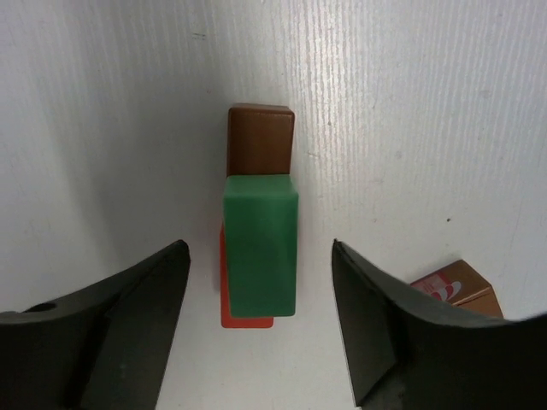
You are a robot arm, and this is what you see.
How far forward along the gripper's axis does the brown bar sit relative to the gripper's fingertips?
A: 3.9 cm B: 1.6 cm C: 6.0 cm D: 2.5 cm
A

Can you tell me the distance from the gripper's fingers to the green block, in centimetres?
1.3 cm

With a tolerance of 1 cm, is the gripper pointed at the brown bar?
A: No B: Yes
A

